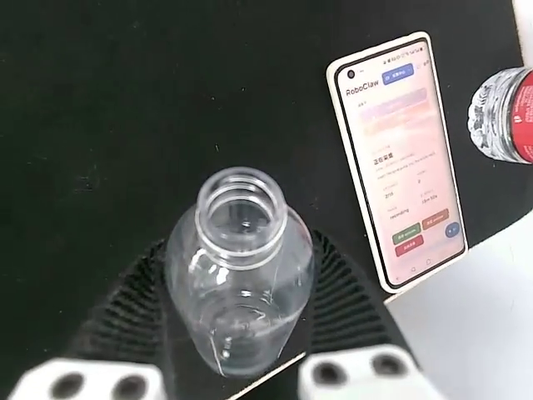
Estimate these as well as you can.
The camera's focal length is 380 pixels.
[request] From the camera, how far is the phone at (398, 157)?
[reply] It's about 24.4 centimetres away.
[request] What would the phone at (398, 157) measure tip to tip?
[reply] Around 15.8 centimetres, longest side.
